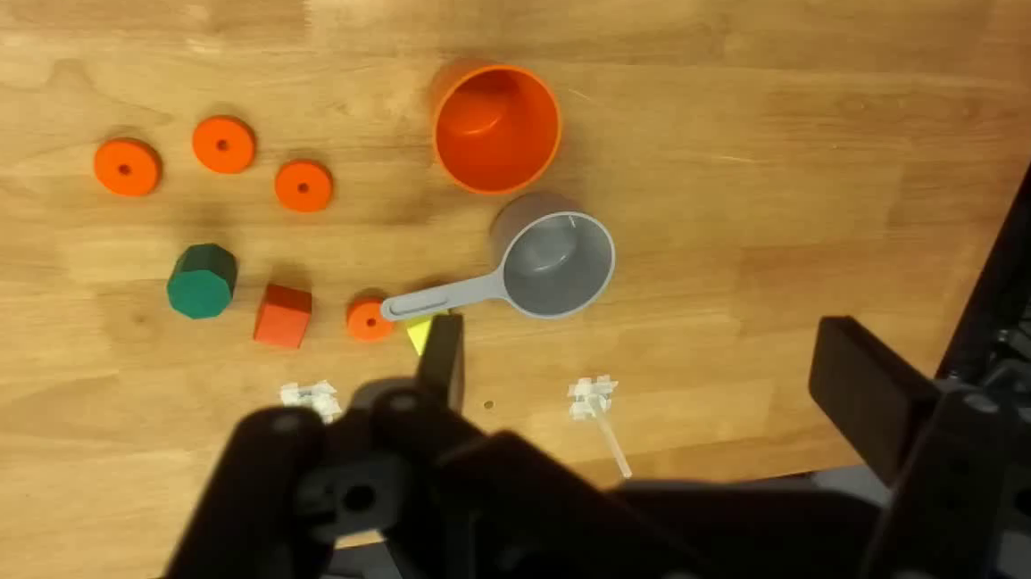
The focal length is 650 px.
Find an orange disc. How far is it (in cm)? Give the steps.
Location: (223, 136)
Endpoints: (192, 144), (254, 144)
Span in the image = 254 - 192 = 62 px
True span ≈ 3.7 cm
Depth = focal length × true span / span in the image = 650 × 3.7 / 62 = 38.8 cm
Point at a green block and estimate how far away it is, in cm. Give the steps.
Location: (200, 285)
Endpoints: (188, 315), (219, 246)
Span in the image = √((219 - 188)² + (315 - 246)²) = 76 px
True span ≈ 5.0 cm
Depth = focal length × true span / span in the image = 650 × 5.0 / 76 = 42.8 cm
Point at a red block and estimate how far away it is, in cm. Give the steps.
Location: (286, 303)
Endpoints: (277, 344), (289, 288)
Span in the image = √((289 - 277)² + (344 - 288)²) = 57 px
True span ≈ 4.1 cm
Depth = focal length × true span / span in the image = 650 × 4.1 / 57 = 46.8 cm
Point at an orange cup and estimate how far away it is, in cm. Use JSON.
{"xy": [497, 125], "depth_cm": 46.1}
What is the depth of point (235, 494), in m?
0.091
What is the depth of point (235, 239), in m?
0.455
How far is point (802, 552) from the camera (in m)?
0.084
